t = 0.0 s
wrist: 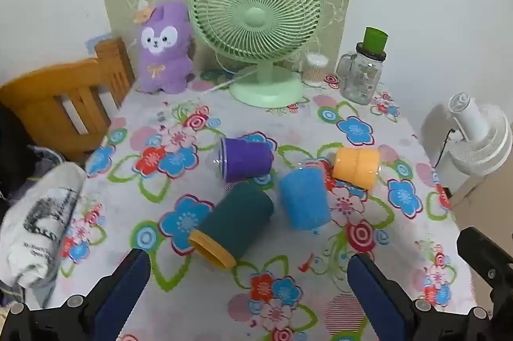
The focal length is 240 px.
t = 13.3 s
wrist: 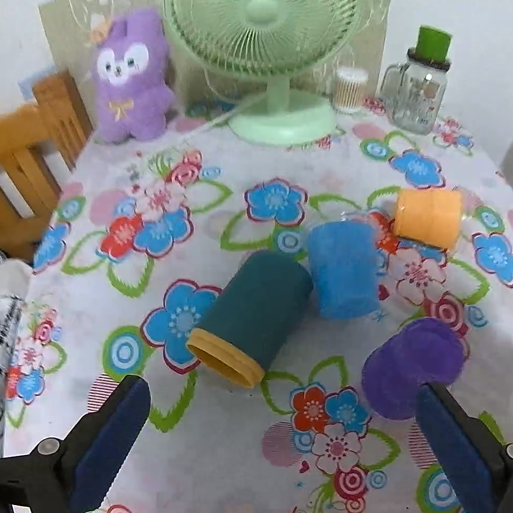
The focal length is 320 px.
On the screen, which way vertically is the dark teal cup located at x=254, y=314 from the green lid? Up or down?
down
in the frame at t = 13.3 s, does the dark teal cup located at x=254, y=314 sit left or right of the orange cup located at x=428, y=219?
left
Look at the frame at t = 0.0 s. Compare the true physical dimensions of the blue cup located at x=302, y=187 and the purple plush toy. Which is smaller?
the blue cup
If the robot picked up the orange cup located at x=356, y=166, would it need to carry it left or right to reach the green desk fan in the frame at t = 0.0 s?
left
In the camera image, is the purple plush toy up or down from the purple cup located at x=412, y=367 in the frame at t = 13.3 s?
up
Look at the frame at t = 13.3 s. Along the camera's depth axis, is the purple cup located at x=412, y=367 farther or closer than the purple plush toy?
closer
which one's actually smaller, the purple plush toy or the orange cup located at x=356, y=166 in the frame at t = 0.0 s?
the orange cup
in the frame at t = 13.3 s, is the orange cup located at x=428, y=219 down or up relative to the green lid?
down
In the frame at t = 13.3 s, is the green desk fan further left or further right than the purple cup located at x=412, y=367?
left
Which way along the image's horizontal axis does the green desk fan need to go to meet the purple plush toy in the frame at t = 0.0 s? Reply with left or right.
left
